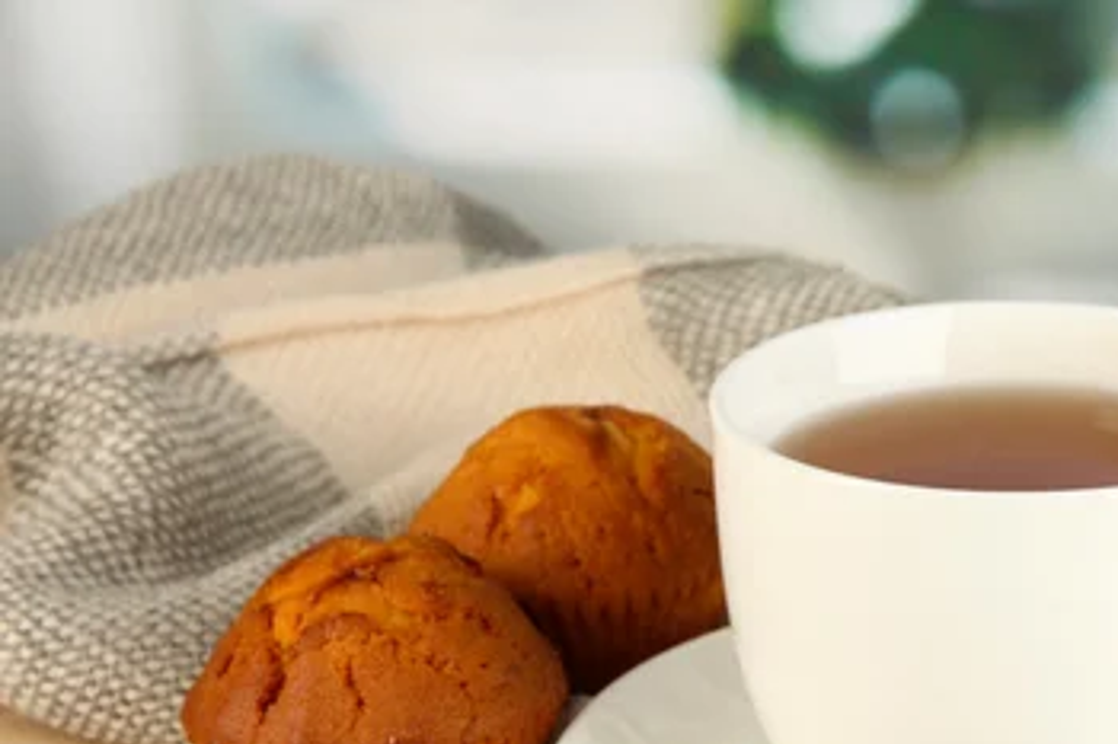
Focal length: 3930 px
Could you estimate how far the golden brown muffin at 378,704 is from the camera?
That's 626 mm.

